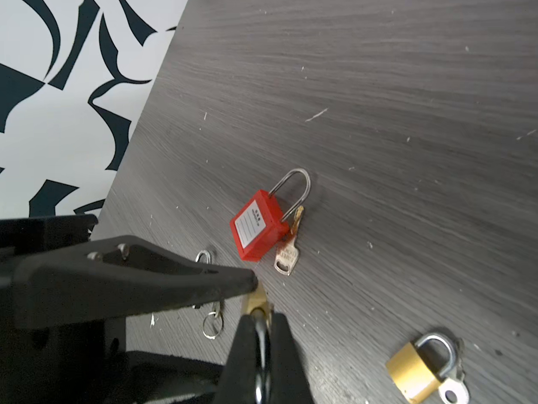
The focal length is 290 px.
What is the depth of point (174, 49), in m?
0.547
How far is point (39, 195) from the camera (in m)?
0.576
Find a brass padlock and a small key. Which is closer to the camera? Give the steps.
Brass padlock: at (417, 382), depth ≈ 14.7 cm
Small key: at (288, 253), depth ≈ 23.3 cm
Compare the depths: 14.7 < 23.3
Closer to the camera: brass padlock
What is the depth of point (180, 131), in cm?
43.7
